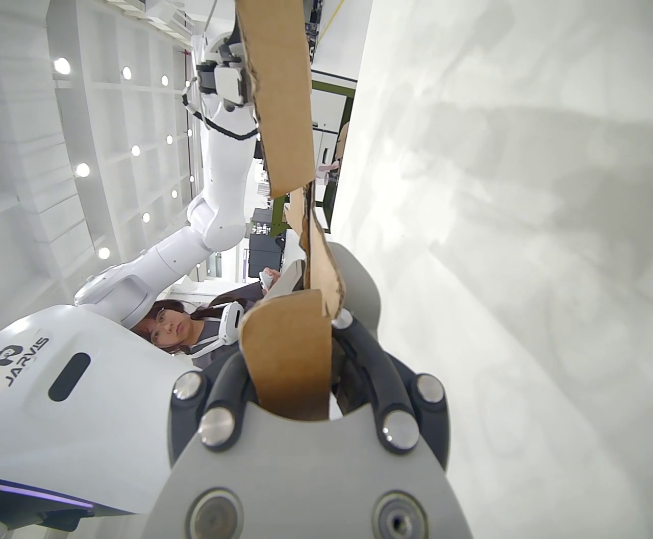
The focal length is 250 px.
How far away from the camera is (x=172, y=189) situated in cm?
633.4

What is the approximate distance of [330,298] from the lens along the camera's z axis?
0.250 feet

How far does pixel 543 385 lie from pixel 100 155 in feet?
19.599

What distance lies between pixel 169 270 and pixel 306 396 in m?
0.542

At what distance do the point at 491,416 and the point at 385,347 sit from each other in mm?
204

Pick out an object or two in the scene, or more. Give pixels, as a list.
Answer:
- carton (283, 92)

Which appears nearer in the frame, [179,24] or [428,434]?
[428,434]

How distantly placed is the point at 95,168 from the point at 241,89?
18.977ft

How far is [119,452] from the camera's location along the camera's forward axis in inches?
11.09

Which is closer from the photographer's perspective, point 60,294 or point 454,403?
point 454,403

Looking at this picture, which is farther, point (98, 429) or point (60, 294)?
point (60, 294)

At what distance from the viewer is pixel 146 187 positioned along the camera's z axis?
212.90 inches

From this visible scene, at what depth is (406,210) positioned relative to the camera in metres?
0.350

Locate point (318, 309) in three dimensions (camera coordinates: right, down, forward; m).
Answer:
(0.000, 0.016, 0.073)

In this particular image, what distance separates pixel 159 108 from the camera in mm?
5387

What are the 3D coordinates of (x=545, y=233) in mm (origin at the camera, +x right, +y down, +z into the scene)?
(161, -16, 161)

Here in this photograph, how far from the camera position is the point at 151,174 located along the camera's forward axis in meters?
5.493

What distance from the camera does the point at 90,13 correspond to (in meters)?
3.286
